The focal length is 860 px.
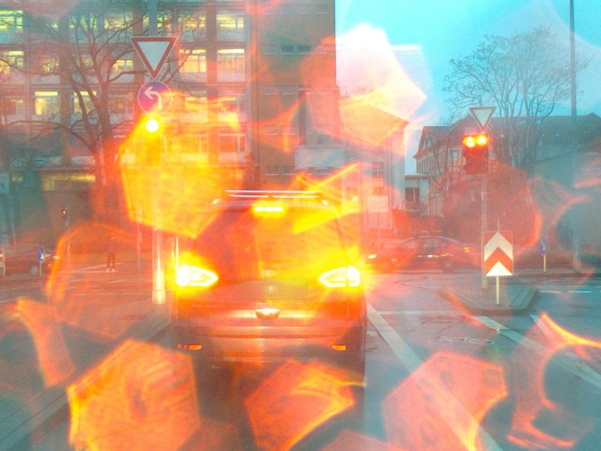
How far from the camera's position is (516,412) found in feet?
48.9

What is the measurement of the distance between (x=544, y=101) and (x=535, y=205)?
1722 millimetres

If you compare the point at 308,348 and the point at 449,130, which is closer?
the point at 308,348

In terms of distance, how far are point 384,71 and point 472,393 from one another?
694 centimetres

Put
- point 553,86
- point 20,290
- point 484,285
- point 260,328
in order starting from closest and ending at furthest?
point 260,328 < point 484,285 < point 553,86 < point 20,290

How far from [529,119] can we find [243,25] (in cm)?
532

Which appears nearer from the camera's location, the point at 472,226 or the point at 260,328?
the point at 260,328

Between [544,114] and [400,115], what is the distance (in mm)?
4222

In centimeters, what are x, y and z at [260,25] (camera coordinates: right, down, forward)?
(-72, -342, 1554)

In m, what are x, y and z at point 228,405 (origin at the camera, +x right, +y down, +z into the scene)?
(-0.61, 1.47, 7.42)

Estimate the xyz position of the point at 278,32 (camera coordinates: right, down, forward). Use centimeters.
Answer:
(-40, -330, 1548)

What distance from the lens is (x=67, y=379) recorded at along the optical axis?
7.90 metres

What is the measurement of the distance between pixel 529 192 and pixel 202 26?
6432 mm

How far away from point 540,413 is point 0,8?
36.9ft

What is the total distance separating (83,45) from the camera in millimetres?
15091

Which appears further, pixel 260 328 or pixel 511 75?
pixel 511 75

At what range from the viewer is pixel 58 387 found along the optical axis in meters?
7.50

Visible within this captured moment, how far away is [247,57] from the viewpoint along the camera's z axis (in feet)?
50.9

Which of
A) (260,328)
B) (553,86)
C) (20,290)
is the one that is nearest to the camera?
(260,328)

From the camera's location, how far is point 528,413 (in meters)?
14.8

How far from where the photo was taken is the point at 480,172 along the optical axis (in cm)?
1530

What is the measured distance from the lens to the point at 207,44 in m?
15.5

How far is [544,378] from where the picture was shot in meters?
14.8
